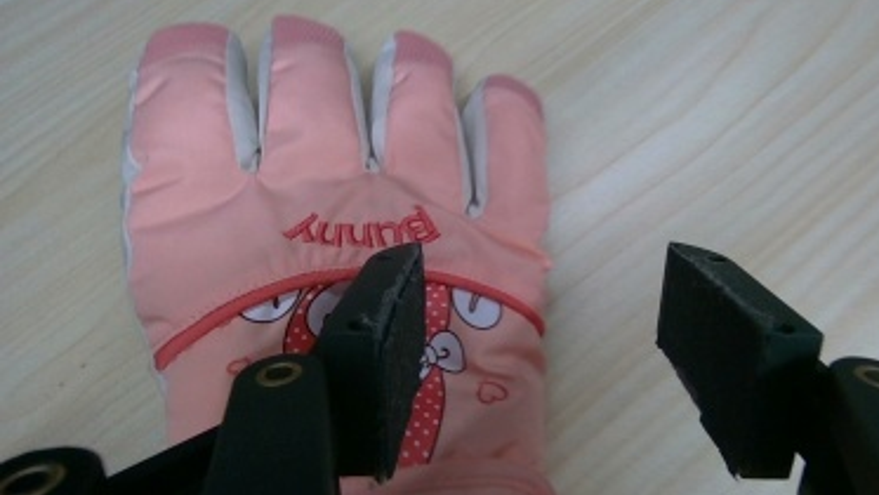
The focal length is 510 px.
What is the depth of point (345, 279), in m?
0.107
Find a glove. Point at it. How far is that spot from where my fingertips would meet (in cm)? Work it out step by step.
Where the fingertips would meet: at (546, 279), depth ≈ 11.2 cm
Glove: at (265, 206), depth ≈ 11.7 cm
Ahead = object depth - fingertip depth = 11.7 - 11.2 = 0.5 cm
Right of the fingertips ≈ -6.4 cm
Down from the fingertips ≈ -1.6 cm
Straight-line distance = sqrt(ahead^2 + right^2 + down^2) = sqrt(0.5^2 + (-6.4)^2 + (-1.6)^2) = 6.6 cm
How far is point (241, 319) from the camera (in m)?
0.107
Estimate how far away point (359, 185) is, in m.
0.126
